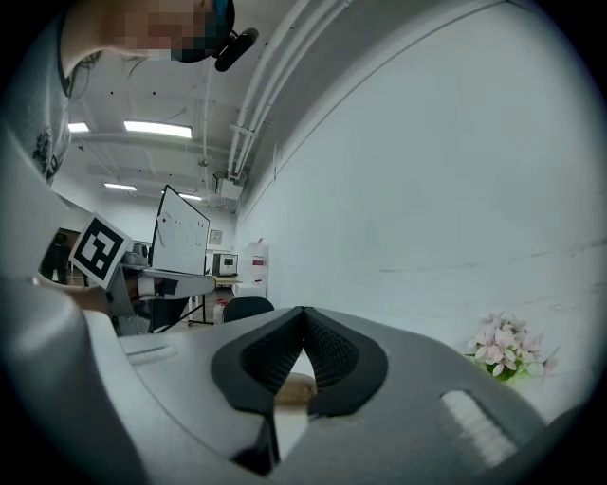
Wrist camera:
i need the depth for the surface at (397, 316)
It's roughly 39.1 centimeters from the lens.
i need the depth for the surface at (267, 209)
It's roughly 168.6 centimeters from the lens.
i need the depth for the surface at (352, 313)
It's roughly 54.6 centimeters from the lens.
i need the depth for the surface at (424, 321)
It's roughly 31.7 centimeters from the lens.
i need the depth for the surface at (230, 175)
It's roughly 249.7 centimeters from the lens.
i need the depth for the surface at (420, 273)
It's roughly 35.7 centimeters from the lens.
